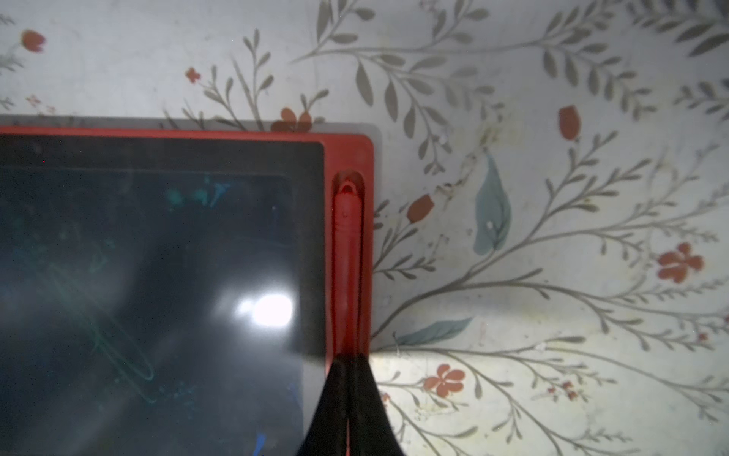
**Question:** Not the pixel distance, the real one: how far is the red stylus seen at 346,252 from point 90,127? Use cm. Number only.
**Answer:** 8.9

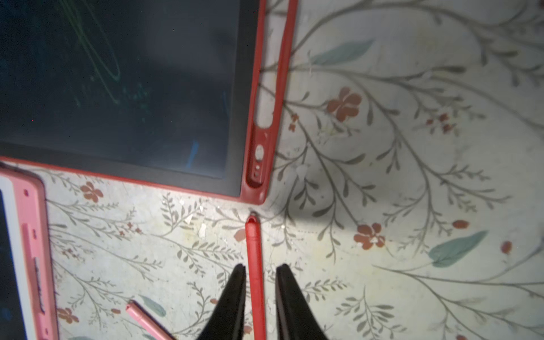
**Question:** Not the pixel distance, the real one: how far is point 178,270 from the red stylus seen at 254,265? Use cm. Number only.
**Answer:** 5.7

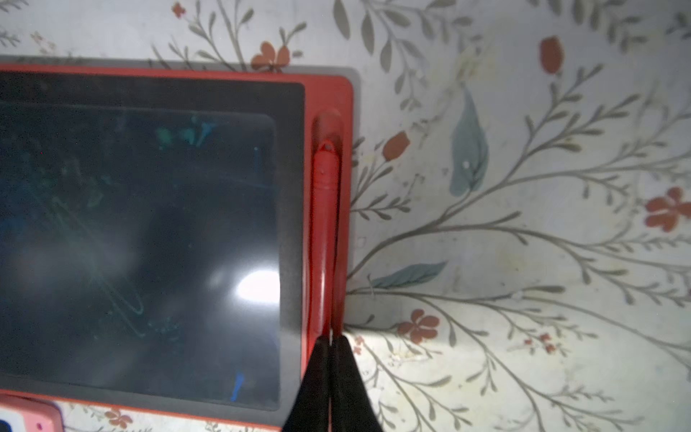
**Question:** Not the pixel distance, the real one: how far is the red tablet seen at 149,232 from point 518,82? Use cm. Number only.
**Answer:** 13.7

